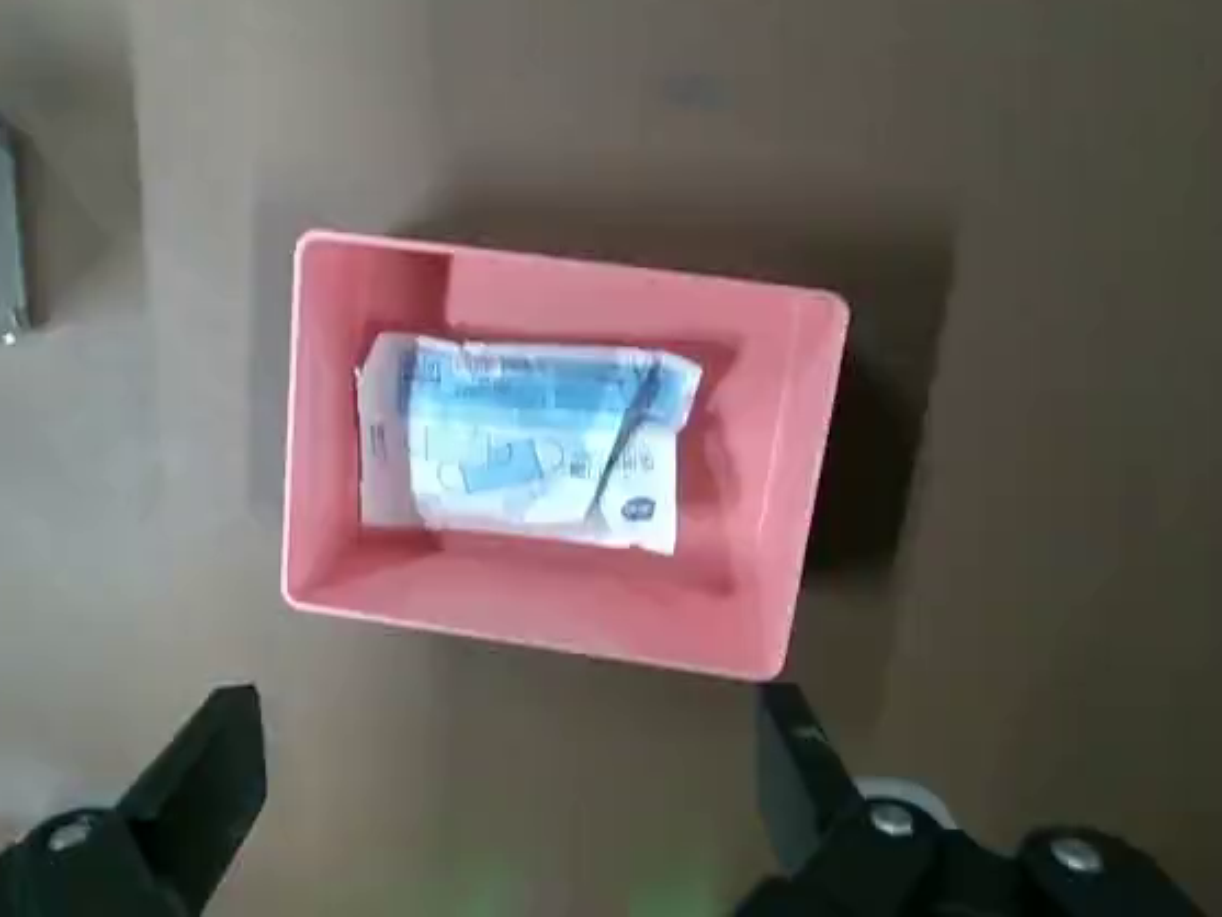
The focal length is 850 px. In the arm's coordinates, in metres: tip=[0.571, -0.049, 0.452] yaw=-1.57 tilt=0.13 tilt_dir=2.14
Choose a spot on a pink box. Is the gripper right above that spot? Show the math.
Pink box: pixel (560, 621)
Going straight down, the gripper lands at: (623, 357)
Offset right in the image ≈ -0.037 m
Offset up in the image ≈ -0.169 m
Image right, in the arm's axes = (cos(yaw), sin(yaw)) = (cos(-1.57), sin(-1.57)) = (0.001, -1.000)
Image up, in the arm's axes = (-sin(yaw), cos(yaw)) = (1.000, 0.001)
Move = offset right * image right + offset up * image up = -0.037 * (0.001, -1.000) + (-0.169) * (1.000, 0.001) = (-0.169, 0.037) m
Target = tip + move = (0.571, -0.049) + (-0.169, 0.037) = (0.402, -0.012) m
Length of the move = sqrt((-0.169)^2 + 0.037^2) = 0.173 m
Lined up (within 0.02 m)? 0.173 >= 0.02, so no
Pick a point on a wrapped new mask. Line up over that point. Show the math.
Wrapped new mask: pixel (521, 439)
Going straight down, the gripper lands at: (623, 357)
Offset right in the image ≈ -0.069 m
Offset up in the image ≈ -0.058 m
Image right, in the arm's axes = (cos(yaw), sin(yaw)) = (cos(-1.57), sin(-1.57)) = (0.001, -1.000)
Image up, in the arm's axes = (-sin(yaw), cos(yaw)) = (1.000, 0.001)
Move = offset right * image right + offset up * image up = -0.069 * (0.001, -1.000) + (-0.058) * (1.000, 0.001) = (-0.058, 0.069) m
Target = tip + move = (0.571, -0.049) + (-0.058, 0.069) = (0.513, 0.020) m
Length of the move = sqrt((-0.058)^2 + 0.069^2) = 0.090 m
Lined up to begin with (within 0.02 m)? 0.090 >= 0.02, so no
